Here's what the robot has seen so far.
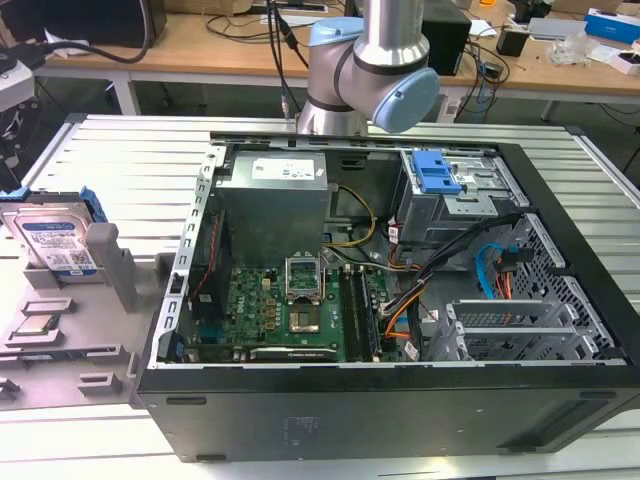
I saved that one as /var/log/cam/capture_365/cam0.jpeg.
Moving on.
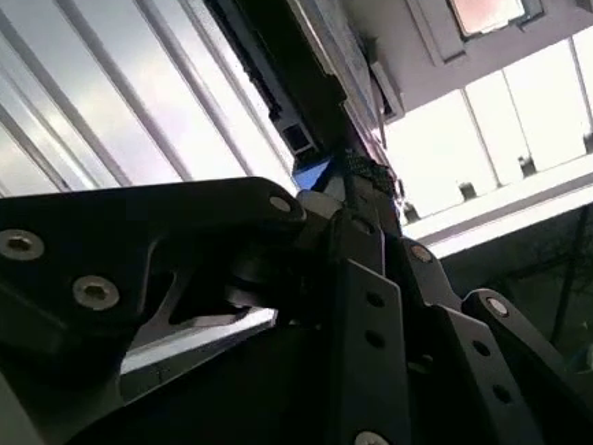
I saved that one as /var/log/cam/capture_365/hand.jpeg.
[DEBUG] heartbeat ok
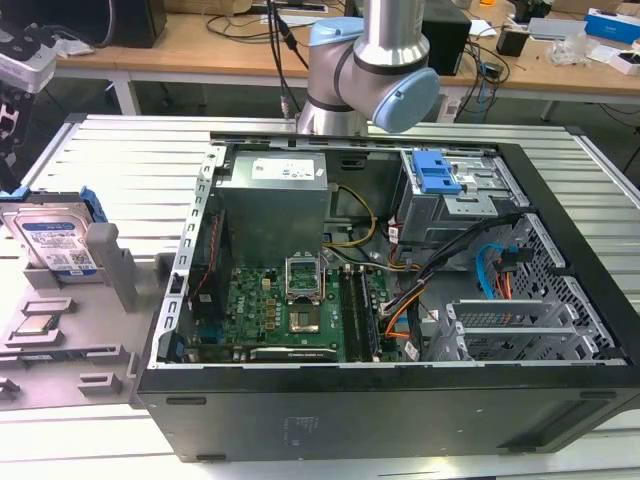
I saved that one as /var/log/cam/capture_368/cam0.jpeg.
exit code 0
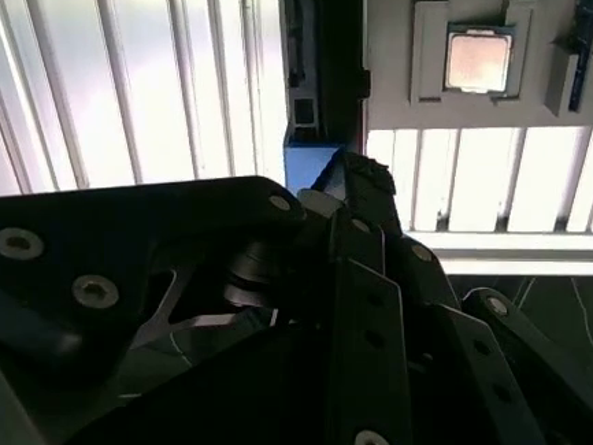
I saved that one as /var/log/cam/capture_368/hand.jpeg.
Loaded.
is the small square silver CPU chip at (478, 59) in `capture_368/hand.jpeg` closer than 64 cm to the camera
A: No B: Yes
B
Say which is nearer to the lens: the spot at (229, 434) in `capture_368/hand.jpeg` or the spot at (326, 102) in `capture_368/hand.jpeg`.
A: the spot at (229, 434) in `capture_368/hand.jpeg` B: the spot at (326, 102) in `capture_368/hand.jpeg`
A
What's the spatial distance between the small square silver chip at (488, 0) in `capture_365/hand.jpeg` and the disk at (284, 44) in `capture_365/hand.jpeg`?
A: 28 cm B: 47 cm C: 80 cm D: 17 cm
D
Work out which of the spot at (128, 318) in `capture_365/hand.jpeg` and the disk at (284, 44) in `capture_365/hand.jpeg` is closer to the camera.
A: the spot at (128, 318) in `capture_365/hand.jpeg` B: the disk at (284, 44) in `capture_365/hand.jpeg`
A
